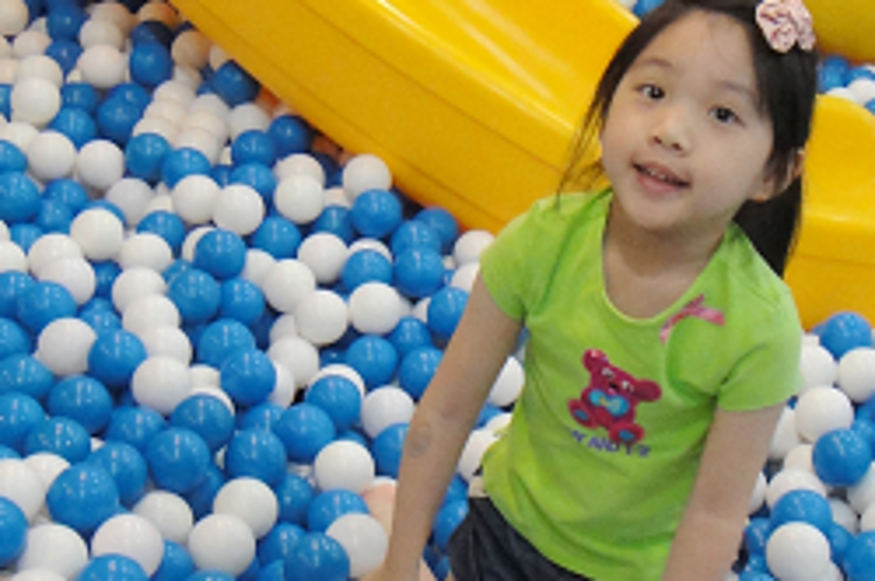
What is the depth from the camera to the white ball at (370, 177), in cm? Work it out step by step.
Edge pixels: (342, 177), (392, 177)
Real size across the line of sight ≈ 6.6 cm
Size in the image = 392 − 342 = 50 px
Focal length ≈ 1490 px
Depth = focal length × real size / size in the image = 1490 × 6.6 / 50 = 196.7 cm
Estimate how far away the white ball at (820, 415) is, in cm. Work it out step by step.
Edge pixels: (793, 415), (854, 415)
Real size across the line of sight ≈ 6.8 cm
Size in the image = 854 − 793 = 61 px
Depth = focal length × real size / size in the image = 1490 × 6.8 / 61 = 166.1 cm
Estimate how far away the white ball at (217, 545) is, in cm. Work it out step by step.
Edge pixels: (187, 545), (256, 545)
Real size across the line of sight ≈ 6.6 cm
Size in the image = 256 − 187 = 69 px
Depth = focal length × real size / size in the image = 1490 × 6.6 / 69 = 142.5 cm
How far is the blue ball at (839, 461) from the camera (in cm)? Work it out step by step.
Edge pixels: (812, 456), (873, 456)
Real size across the line of sight ≈ 6.6 cm
Size in the image = 873 − 812 = 61 px
Depth = focal length × real size / size in the image = 1490 × 6.6 / 61 = 161.2 cm
